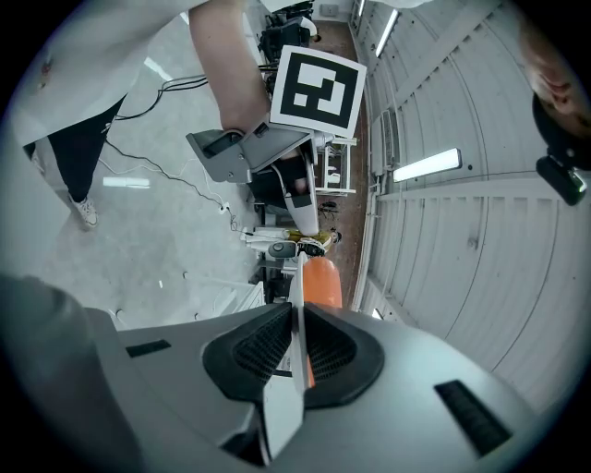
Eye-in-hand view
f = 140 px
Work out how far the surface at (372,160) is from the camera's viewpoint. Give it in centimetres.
Approximately 278.3 cm.
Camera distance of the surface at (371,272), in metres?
Maybe 3.421 m.
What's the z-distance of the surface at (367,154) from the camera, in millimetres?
2917 mm, roughly.
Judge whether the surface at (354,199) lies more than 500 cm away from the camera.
No.
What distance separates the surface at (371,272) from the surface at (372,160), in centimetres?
Best guess: 283.5 cm.
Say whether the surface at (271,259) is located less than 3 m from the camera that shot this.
No.
